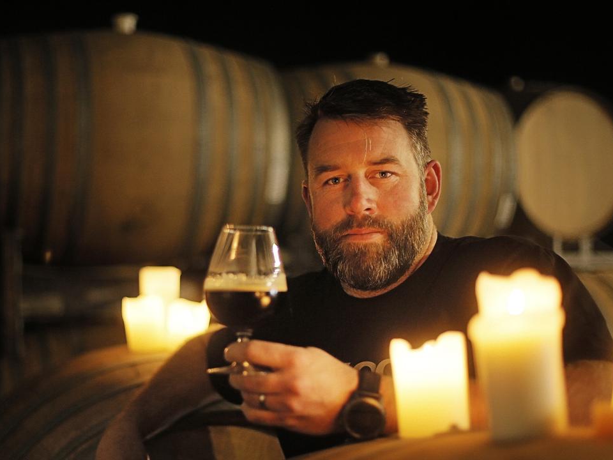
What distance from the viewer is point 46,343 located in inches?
118

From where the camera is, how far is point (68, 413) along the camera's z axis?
67.2 inches

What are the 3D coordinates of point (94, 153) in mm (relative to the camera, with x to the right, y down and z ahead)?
(-825, -299, 2966)

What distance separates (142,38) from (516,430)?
9.24 ft

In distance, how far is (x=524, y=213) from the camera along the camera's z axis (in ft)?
13.4

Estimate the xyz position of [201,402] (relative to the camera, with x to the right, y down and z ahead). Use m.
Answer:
(-0.21, 0.34, 1.53)

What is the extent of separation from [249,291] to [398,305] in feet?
0.97

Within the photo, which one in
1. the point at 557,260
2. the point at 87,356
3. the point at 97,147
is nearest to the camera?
the point at 557,260

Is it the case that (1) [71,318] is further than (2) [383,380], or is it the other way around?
(1) [71,318]

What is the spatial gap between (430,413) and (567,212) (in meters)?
3.57

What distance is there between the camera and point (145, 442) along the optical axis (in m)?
1.47

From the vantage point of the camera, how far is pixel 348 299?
1361 millimetres

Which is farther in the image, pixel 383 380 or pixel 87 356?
pixel 87 356

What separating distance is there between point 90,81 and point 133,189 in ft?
1.48

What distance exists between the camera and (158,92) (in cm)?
304

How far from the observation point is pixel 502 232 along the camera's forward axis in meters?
4.16

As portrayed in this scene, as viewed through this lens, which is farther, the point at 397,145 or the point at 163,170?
the point at 163,170

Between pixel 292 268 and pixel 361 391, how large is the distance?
242 centimetres

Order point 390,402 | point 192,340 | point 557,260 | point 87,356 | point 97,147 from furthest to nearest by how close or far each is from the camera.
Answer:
point 97,147 → point 87,356 → point 192,340 → point 557,260 → point 390,402

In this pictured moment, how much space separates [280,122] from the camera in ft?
11.0

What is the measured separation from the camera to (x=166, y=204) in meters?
3.12

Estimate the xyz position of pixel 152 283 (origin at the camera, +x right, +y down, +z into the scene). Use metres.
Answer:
(-0.45, 0.16, 2.24)

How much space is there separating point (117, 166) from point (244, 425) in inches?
67.5
